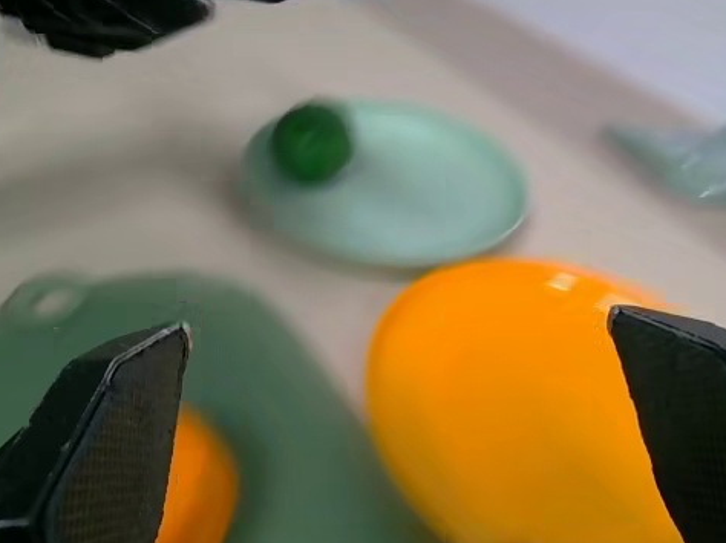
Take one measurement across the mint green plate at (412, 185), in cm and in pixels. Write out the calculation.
Real span ≈ 19.7 cm
Edge pixels: (242, 169), (526, 197)
Span in pixels = √((526 − 242)² + (197 − 169)²) = 285 px
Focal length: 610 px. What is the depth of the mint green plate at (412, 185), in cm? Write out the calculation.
Distance from the camera = focal length × real span / span in pixels = 610 × 19.7 / 285 = 42.2 cm
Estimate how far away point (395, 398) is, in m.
0.291
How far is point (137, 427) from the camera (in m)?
0.077
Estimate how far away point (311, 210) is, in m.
0.398
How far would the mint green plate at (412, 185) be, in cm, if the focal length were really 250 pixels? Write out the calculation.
Distance from the camera = focal length × real span / span in pixels = 250 × 19.7 / 285 = 17.3 cm
